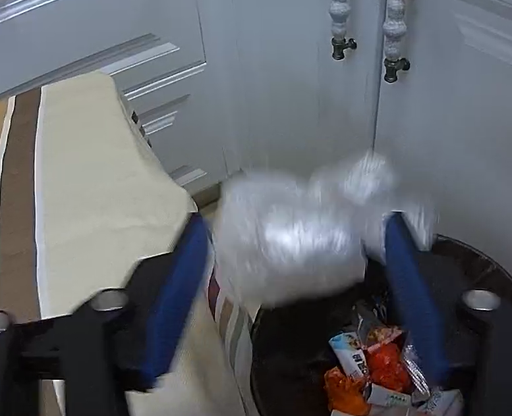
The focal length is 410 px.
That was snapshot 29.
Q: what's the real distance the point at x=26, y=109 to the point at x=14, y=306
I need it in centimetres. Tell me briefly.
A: I get 21.3cm.
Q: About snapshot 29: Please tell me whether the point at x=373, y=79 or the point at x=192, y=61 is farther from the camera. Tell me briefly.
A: Probably the point at x=192, y=61.
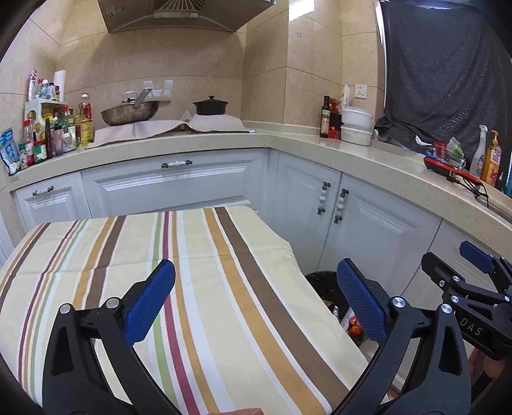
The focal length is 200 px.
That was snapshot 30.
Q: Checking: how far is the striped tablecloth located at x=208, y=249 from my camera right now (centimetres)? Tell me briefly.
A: 37.9cm from the camera.
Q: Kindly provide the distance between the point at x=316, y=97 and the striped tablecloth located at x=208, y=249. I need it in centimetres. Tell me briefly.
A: I'd say 102.3cm.
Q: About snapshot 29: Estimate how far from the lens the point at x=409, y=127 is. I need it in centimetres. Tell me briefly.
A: About 42.5cm.
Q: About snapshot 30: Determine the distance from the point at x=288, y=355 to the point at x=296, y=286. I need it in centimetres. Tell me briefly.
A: About 13.0cm, straight-line.
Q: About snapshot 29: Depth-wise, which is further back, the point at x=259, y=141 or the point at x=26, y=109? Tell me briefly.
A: The point at x=259, y=141 is more distant.
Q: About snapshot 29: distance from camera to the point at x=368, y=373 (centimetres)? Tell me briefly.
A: It's 39.0cm away.
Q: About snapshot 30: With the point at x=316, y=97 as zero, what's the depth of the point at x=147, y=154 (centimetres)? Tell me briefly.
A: My estimate is -35.9cm.
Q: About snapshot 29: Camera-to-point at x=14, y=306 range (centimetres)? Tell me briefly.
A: About 18.8cm.
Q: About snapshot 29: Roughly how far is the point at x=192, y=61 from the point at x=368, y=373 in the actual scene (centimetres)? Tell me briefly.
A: ~62.3cm
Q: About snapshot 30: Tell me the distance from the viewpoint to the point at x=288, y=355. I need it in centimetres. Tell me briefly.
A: 18.9cm or so.
